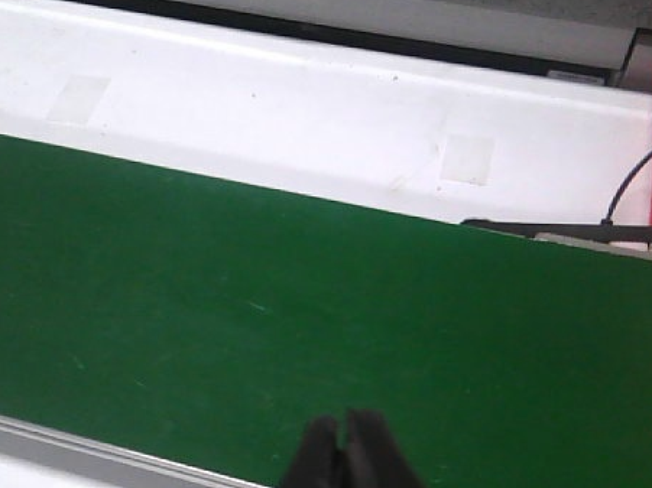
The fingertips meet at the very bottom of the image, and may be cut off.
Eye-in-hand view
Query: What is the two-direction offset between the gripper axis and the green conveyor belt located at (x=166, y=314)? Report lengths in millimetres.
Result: Left 84 millimetres and down 62 millimetres
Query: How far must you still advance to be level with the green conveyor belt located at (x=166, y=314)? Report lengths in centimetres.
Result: 20.6 centimetres
